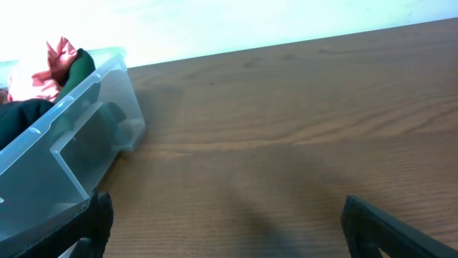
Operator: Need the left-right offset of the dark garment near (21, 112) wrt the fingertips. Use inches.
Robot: Left 9.0 in.
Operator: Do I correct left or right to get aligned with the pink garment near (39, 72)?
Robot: Left.
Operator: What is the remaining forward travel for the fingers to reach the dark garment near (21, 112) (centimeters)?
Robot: 16.4 cm.
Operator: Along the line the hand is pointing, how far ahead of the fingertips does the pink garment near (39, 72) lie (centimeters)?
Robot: 23.3 cm.
